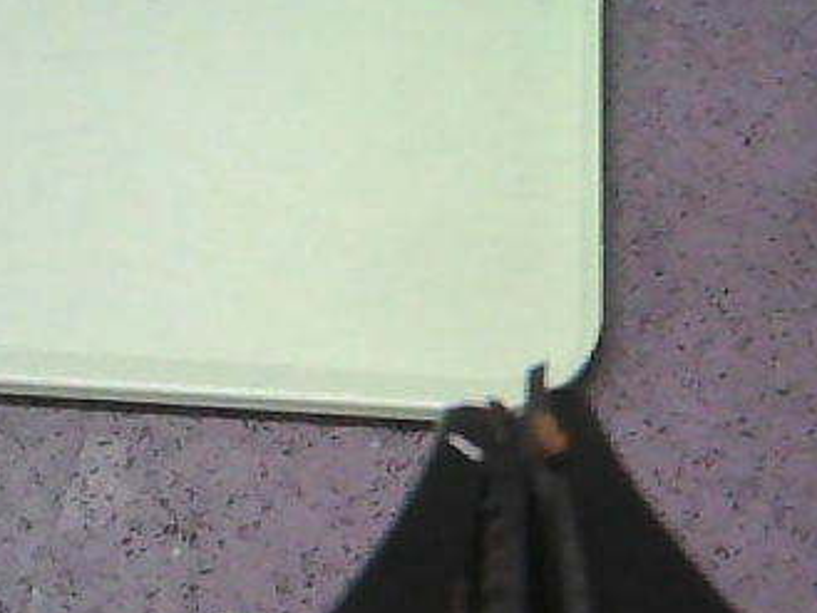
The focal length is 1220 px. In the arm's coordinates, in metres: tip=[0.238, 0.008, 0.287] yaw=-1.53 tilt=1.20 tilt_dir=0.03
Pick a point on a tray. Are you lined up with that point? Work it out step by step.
Tray: at (75, 125)
Where the gripper would land if it went straight down: below the image
Gap right in the image ≈ -0.141 m
Gap up in the image ≈ 0.241 m
Image right, in the arm's axes = (cos(yaw), sin(yaw)) = (cos(-1.53), sin(-1.53)) = (0.041, -0.999)
Image up, in the arm's axes = (-sin(yaw), cos(yaw)) = (0.999, 0.041)
Move = gap right × image right + gap up × image up = -0.141 × (0.041, -0.999) + 0.241 × (0.999, 0.041) = (0.235, 0.151) m
New position = tip + move = (0.238, 0.008) + (0.235, 0.151) = (0.473, 0.159) m
Length of the move = √(0.235² + 0.151²) = 0.279 m
Lined up (within 0.02 m)? 0.279 ≥ 0.02, so no
